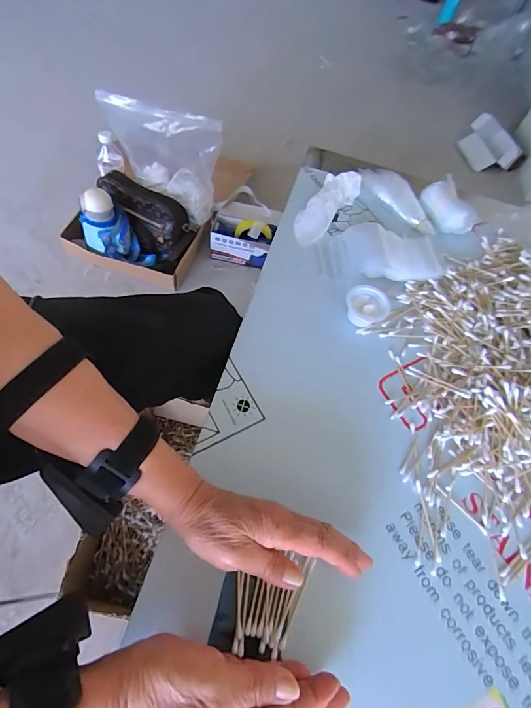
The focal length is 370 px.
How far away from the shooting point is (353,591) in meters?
0.33

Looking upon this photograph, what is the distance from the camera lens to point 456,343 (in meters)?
0.46

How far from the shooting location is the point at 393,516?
364 millimetres

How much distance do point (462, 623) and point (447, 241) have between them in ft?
1.59

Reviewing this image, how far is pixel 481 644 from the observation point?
1.056ft

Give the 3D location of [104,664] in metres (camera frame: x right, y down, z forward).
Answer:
(-0.102, 0.198, 0.237)

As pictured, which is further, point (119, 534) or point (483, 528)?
point (119, 534)

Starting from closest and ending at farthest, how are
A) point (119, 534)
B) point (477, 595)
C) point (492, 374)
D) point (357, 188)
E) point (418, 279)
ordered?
point (477, 595), point (492, 374), point (418, 279), point (357, 188), point (119, 534)

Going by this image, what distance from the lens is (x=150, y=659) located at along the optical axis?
0.24m

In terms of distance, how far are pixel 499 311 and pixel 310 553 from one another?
1.293ft

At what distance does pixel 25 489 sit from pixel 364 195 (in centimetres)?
81.6

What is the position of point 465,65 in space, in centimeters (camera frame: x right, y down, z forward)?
(107.1, -154.8, 198.9)

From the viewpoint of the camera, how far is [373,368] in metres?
0.44

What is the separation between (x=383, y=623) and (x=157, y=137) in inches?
38.95

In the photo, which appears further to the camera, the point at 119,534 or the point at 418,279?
the point at 119,534

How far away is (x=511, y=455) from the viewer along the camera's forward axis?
1.269 feet

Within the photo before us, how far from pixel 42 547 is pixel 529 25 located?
9.350ft

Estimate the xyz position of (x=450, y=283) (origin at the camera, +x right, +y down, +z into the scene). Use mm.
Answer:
(254, -97, 508)

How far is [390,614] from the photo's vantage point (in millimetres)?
324

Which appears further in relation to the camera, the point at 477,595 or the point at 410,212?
the point at 410,212

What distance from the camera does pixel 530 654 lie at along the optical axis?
323mm

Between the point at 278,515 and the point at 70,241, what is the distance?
3.070 ft

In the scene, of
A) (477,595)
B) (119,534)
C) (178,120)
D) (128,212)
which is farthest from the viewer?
(128,212)
